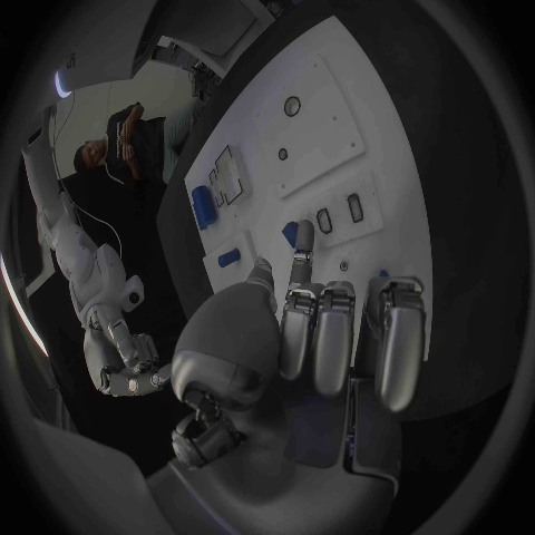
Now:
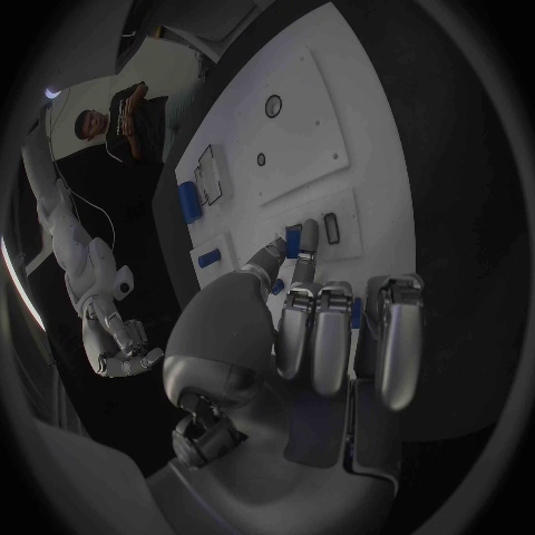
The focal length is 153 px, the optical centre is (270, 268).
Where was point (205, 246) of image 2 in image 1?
[221, 249]
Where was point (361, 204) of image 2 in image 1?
[378, 184]
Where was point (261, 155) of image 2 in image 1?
[282, 150]
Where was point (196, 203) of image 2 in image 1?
[210, 206]
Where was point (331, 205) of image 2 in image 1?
[353, 187]
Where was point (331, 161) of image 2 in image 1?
[349, 149]
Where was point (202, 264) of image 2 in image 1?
[222, 264]
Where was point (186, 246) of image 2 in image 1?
[200, 253]
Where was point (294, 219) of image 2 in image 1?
[318, 204]
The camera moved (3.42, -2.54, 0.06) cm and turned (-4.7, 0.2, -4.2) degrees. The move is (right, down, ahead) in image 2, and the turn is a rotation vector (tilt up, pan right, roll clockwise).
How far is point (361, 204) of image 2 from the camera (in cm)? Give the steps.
In image 1: (378, 184)
Lens distortion: too large to triangulate
Estimated depth ≈ 12.1 cm
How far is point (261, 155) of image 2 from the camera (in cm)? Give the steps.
In image 1: (282, 150)
Lens distortion: too large to triangulate
Estimated depth ≈ 15.7 cm
